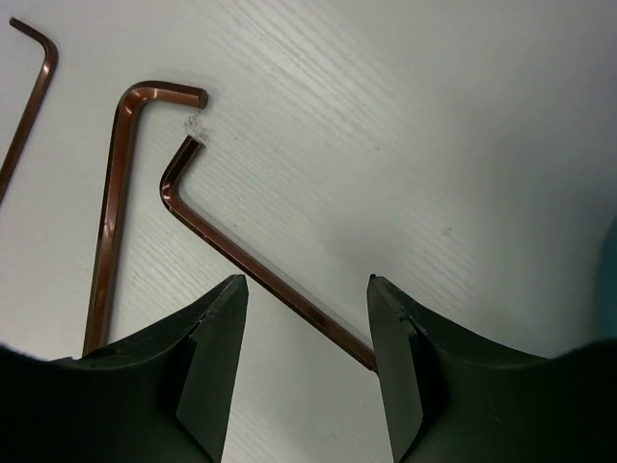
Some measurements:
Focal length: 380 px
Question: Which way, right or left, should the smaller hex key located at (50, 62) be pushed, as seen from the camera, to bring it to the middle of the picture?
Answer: right

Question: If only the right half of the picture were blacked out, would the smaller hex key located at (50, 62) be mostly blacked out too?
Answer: no

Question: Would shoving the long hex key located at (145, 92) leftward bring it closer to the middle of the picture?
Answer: no

